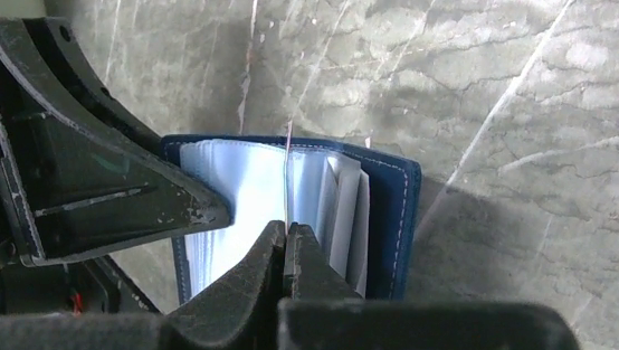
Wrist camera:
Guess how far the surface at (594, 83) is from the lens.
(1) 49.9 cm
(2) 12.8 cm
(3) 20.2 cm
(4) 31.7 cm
(2)
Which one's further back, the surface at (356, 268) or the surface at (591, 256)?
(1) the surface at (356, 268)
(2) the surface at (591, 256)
(1)
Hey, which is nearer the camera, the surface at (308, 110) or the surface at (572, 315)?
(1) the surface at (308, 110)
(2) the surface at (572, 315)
(2)
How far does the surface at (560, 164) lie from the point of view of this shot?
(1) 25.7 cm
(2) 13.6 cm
(2)
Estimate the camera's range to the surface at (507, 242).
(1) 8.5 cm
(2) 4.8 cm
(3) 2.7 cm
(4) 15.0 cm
(4)
